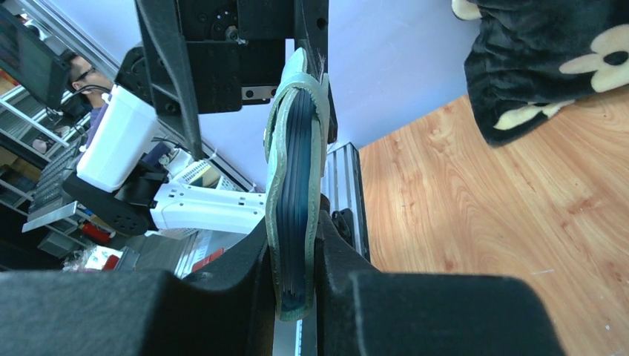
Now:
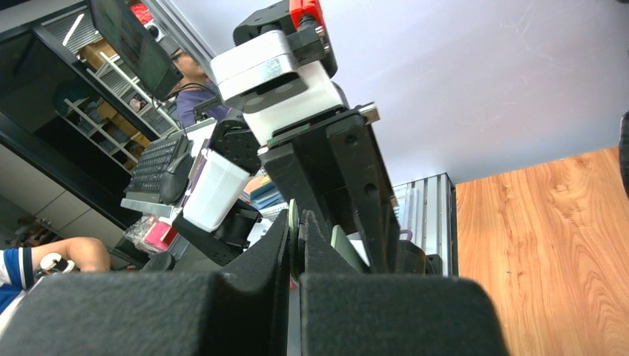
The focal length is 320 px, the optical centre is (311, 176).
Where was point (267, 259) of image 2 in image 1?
on the gripper
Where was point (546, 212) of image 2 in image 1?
[426, 152]
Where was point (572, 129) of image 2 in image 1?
[437, 85]
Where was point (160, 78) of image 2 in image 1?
[47, 78]
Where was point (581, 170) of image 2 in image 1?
[447, 115]
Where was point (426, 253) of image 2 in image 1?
[339, 209]
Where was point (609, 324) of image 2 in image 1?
[473, 220]
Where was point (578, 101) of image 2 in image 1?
[435, 60]
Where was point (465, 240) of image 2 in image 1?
[369, 191]
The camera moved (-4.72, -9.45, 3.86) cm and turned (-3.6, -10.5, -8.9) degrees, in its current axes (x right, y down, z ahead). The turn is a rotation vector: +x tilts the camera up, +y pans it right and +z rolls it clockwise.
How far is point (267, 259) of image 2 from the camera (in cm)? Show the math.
Same point in image 1: it moves with the camera, so can't triangulate
Depth ≈ 8.7 cm
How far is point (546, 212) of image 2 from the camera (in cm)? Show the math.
Same point in image 1: (426, 152)
Lens distortion: small
With the camera's turn undone = (426, 152) rotated by (3.6, 10.5, 8.9) degrees = (503, 153)
Disparity in y = 153 - 212 = -59 px
Pixels from centre = 153 - 176 = -23 px
Depth = (focal length × move down - pixels from centre × move ahead) / disparity = (320 × (-9.45) - (-23) × 3.86) / (-59) = (-3024 - (-88.78)) / (-59) = -2935.22 / (-59) = 49.7 cm
